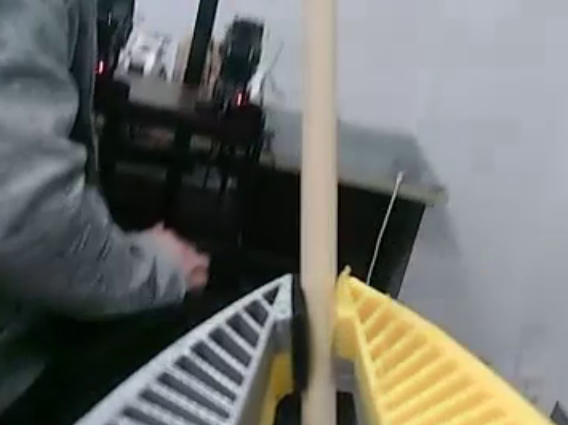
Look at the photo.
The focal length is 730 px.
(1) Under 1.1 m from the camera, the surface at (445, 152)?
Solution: No
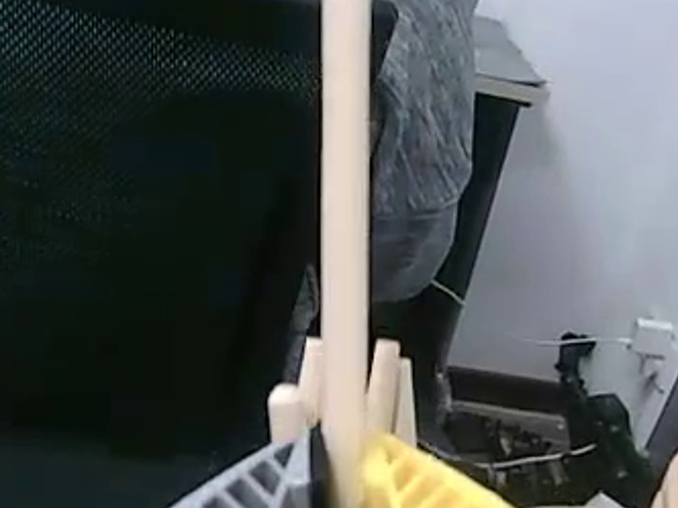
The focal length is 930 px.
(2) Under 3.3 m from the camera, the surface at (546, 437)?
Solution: Yes
